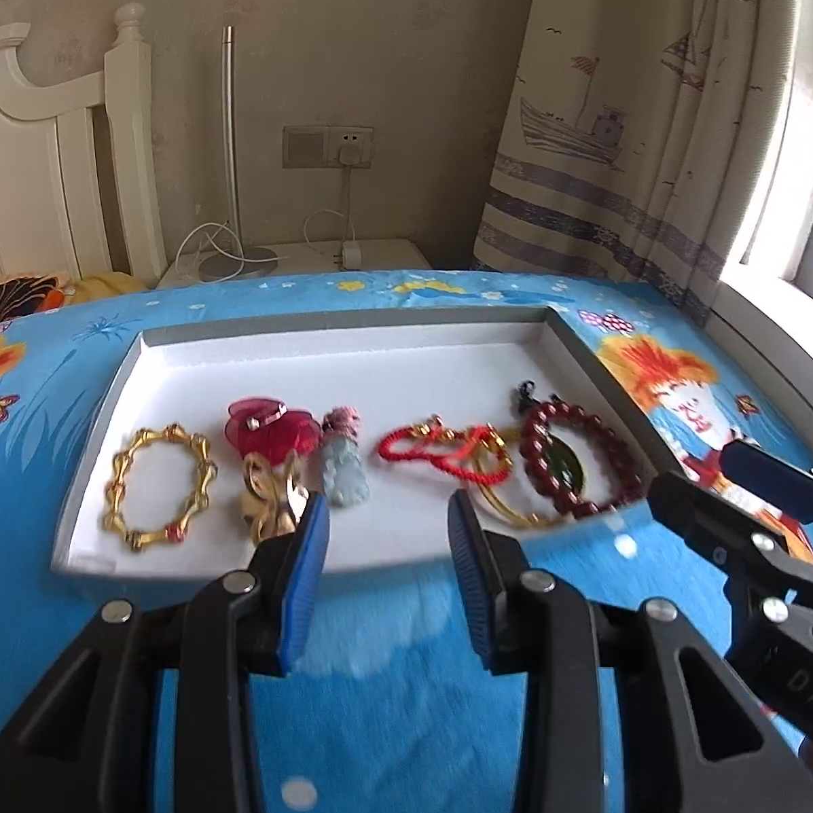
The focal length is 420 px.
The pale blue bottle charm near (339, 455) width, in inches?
0.8 inches

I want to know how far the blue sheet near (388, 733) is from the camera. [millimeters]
117 millimeters

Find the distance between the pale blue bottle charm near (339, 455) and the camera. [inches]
7.8 inches

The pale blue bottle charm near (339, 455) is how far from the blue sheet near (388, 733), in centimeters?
12.7 centimeters

